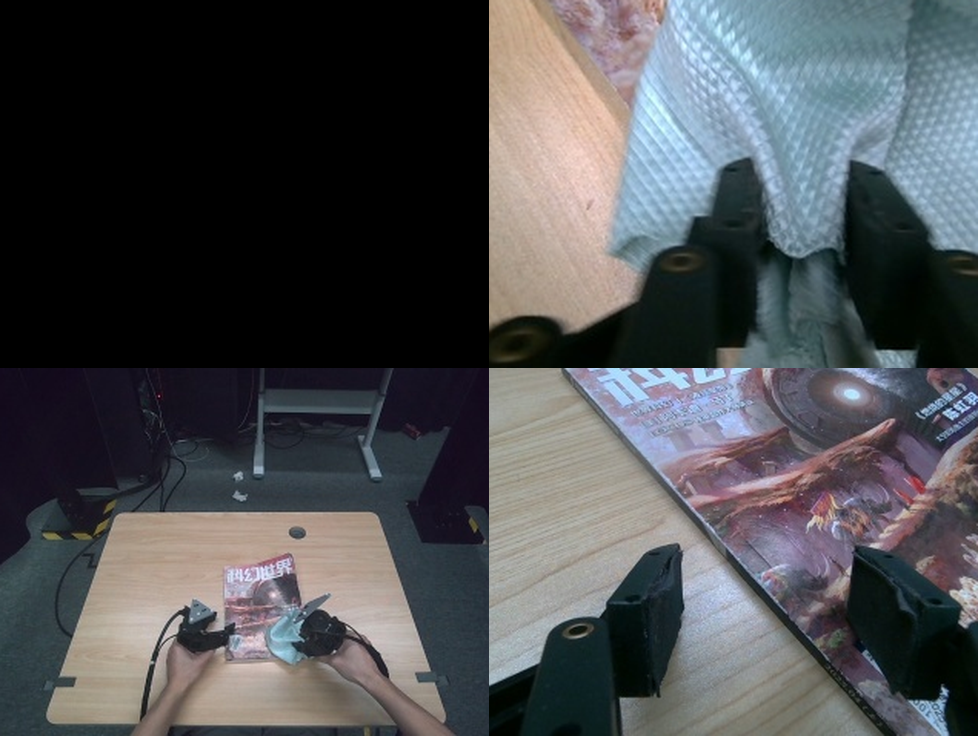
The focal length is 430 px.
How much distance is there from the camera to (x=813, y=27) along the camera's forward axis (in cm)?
10.0

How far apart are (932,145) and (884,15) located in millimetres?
39

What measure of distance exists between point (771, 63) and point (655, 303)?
0.06m

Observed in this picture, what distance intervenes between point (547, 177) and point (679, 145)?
5.4 centimetres

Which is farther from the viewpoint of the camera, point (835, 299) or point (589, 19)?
point (589, 19)

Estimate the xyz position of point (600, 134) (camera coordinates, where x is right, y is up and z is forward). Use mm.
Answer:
(-44, 16, 146)

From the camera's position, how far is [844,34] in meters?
0.10

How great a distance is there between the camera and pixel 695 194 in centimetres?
11.0

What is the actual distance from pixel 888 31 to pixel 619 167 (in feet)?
0.30

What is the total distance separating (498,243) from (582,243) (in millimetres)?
27

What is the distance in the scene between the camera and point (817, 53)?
102 mm

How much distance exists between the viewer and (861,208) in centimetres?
8.4

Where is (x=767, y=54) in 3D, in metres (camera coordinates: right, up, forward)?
(0.008, 0.031, 0.103)

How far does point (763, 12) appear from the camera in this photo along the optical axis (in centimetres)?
9.9

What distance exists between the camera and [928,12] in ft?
0.36

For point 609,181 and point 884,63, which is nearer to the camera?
point 884,63

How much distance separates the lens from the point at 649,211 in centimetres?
11.2

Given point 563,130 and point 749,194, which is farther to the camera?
point 563,130

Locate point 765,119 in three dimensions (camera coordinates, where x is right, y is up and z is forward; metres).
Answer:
(0.008, 0.015, 0.101)

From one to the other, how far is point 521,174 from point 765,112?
9.0 cm

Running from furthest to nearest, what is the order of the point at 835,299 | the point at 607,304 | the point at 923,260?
the point at 607,304, the point at 835,299, the point at 923,260

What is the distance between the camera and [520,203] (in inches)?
5.70

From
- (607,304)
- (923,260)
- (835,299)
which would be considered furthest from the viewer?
(607,304)
